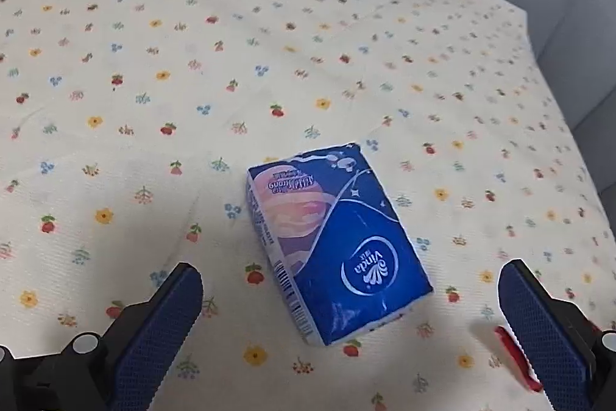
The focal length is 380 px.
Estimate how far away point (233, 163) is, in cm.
16.2
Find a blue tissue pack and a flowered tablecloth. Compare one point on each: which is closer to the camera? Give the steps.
Blue tissue pack: pixel (337, 246), depth ≈ 13.2 cm
Flowered tablecloth: pixel (105, 45), depth ≈ 17.5 cm
Comparison: 13.2 < 17.5
Closer to the camera: blue tissue pack
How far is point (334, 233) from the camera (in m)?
0.134
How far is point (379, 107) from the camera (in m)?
0.220
